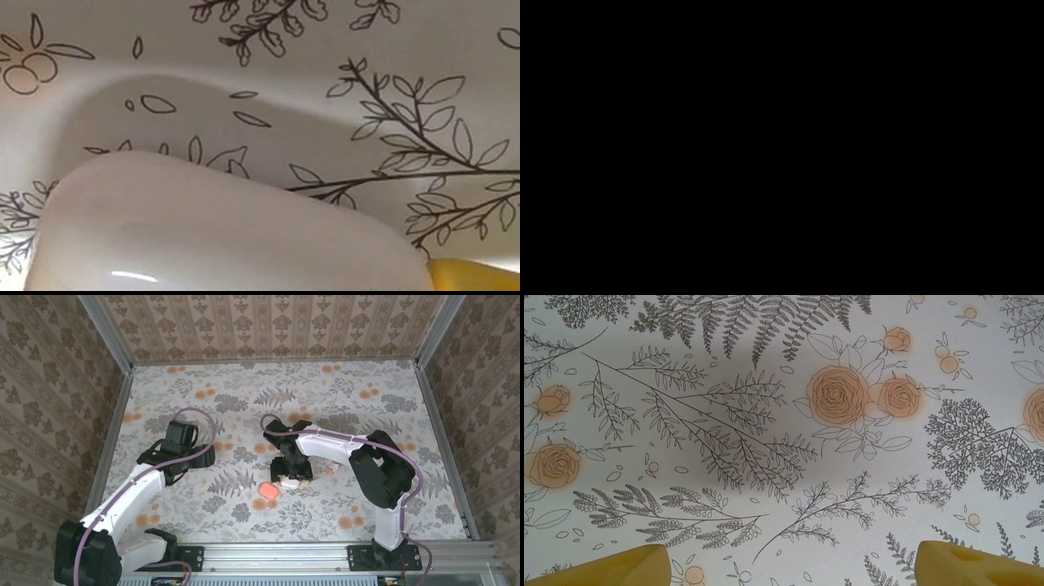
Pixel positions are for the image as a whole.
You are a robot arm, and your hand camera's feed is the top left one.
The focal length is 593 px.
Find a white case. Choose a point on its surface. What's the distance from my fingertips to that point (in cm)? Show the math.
Where the fingertips would meet: at (203, 288), depth ~ 9.3 cm
White case: at (222, 224), depth ~ 7.7 cm
Forward = object depth - fingertip depth = 7.7 - 9.3 = -1.6 cm
Right of the fingertips ~ 0.2 cm
Down from the fingertips ~ -1.5 cm
Distance = sqrt(forward**2 + right**2 + down**2) = sqrt((-1.6)**2 + 0.2**2 + (-1.5)**2) = 2.2 cm
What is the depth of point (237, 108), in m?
0.087
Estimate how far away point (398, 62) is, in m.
0.082
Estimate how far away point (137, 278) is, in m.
0.074
